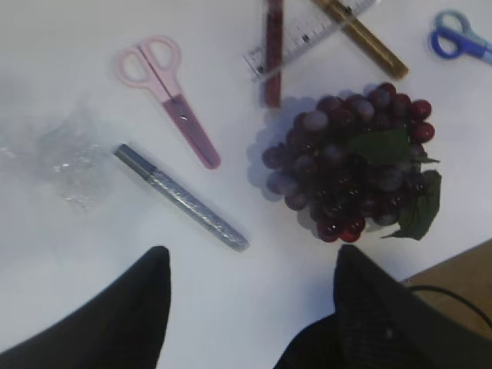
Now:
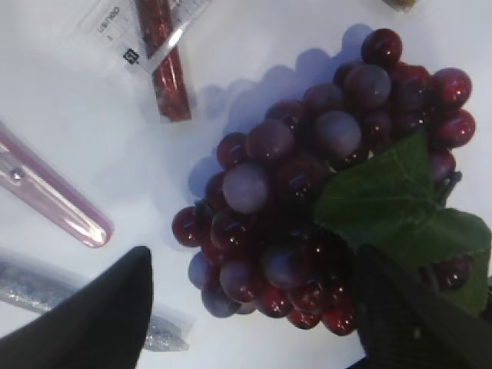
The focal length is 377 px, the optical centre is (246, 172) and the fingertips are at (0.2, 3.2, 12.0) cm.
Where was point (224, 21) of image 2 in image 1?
[304, 67]
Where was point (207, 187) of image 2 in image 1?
[286, 135]
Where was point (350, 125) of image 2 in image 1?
[370, 107]
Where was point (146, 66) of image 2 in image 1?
[266, 76]
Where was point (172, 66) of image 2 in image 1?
[277, 80]
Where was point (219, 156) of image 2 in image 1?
[294, 121]
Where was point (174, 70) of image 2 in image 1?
[278, 82]
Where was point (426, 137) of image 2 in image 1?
[407, 134]
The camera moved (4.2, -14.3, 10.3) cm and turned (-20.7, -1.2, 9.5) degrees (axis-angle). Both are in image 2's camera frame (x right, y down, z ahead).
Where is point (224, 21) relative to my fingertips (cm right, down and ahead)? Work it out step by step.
In image 1: (304, 67)
Lens distortion: small
With the camera's turn undone = (304, 67) rotated by (20.7, 1.2, -9.5) degrees = (290, -116)
Disparity in y = -116 - 21 = -137 px
Pixels from centre = -116 - 172 = -288 px
Depth = (focal length * move down - pixels from centre * move ahead) / disparity = (377 * (-14.3) - (-288) * 10.3) / (-137) = (-5391.1 - (-2966.4)) / (-137) = -2424.7 / (-137) = 17.7 cm
Right of the camera = (x - centre x) * depth / focal length = (224 - 246) * 17.7 / 377 = -1.0 cm
Down from the camera = (y - centre y) * depth / focal length = (21 - 172) * 17.7 / 377 = -7.1 cm
From the fingertips = (right, down, depth) - fingertips = (-1.0, -7.1, 17.7) - (0.2, 3.2, 12.0) = (-1.2, -10.3, 5.7) cm
Between the fingers? no
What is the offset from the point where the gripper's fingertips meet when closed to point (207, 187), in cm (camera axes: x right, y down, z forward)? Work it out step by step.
In image 1: (286, 135)
Lens distortion: small
With the camera's turn undone = (286, 135) rotated by (20.7, 1.2, -9.5) degrees = (279, -22)
Disparity in y = -22 - 187 = -209 px
Pixels from centre = -22 - 172 = -194 px
Depth = (focal length * move down - pixels from centre * move ahead) / disparity = (377 * (-14.3) - (-194) * 10.3) / (-209) = (-5391.1 - (-1998.2)) / (-209) = -3392.9 / (-209) = 16.2 cm
Right of the camera = (x - centre x) * depth / focal length = (207 - 246) * 16.2 / 377 = -1.7 cm
Down from the camera = (y - centre y) * depth / focal length = (187 - 172) * 16.2 / 377 = 0.6 cm
From the fingertips = (right, down, depth) - fingertips = (-1.7, 0.6, 16.2) - (0.2, 3.2, 12.0) = (-1.9, -2.6, 4.2) cm
Between the fingers? no
